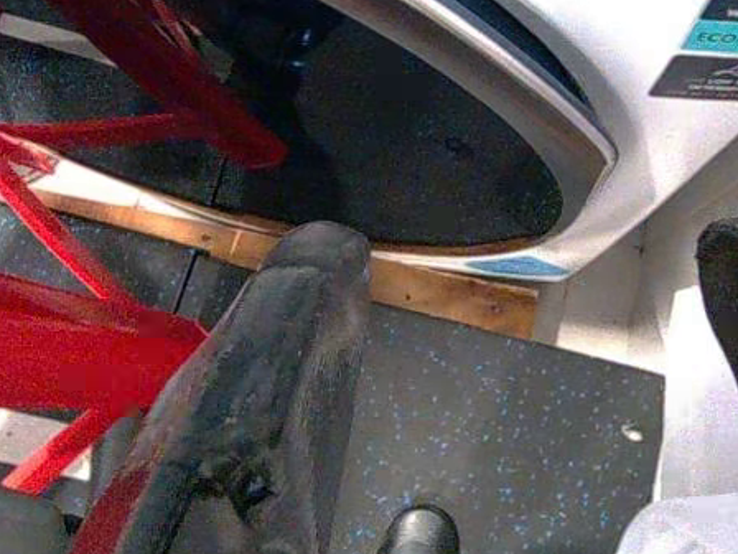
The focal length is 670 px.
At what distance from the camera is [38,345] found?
0.465m

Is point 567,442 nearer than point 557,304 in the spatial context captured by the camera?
Yes

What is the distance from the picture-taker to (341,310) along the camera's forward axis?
81mm

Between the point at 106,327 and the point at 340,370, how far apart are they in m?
0.492

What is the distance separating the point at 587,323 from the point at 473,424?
0.778 ft

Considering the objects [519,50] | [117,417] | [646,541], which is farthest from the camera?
[117,417]

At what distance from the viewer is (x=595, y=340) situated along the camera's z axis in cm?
77.5

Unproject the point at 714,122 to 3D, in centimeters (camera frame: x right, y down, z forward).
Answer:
(14.3, -6.3, 25.2)

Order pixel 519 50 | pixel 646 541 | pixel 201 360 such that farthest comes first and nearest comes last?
pixel 646 541, pixel 519 50, pixel 201 360

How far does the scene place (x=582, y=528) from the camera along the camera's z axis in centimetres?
60.1

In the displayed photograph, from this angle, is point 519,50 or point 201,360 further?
point 519,50

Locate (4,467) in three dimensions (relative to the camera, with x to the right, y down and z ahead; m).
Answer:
(-0.353, 0.184, 0.683)

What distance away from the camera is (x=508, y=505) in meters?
0.616

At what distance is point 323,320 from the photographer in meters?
0.073

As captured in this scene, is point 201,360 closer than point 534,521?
Yes

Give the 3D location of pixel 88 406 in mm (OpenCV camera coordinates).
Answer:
(-217, 100, 538)

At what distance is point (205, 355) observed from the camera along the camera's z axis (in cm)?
6.9

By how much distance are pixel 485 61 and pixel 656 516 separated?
177 millimetres

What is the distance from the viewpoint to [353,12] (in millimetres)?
204

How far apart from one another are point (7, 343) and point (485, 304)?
0.450 metres

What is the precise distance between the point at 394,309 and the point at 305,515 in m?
0.600

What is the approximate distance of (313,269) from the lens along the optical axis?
0.078 metres

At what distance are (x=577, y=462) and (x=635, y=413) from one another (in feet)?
0.238
